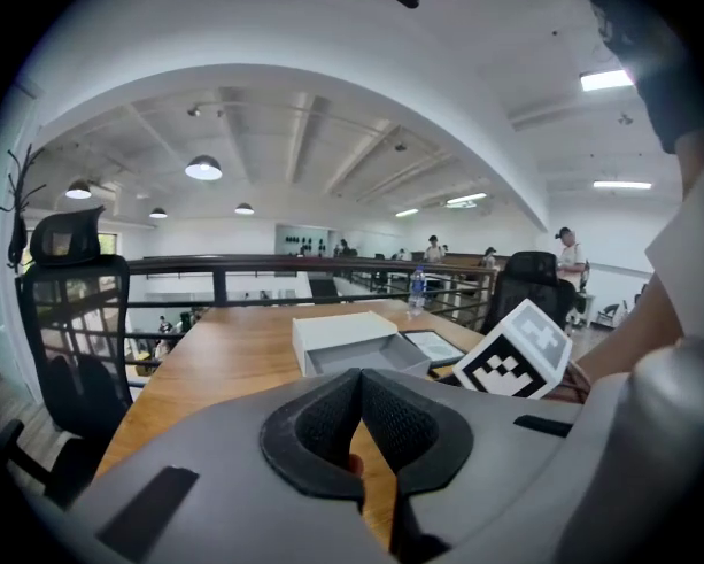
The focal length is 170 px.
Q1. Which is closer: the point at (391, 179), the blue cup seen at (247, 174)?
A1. I don't see the blue cup anywhere in the frame.

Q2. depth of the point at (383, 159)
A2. Around 12.6 feet.

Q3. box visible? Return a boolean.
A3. True

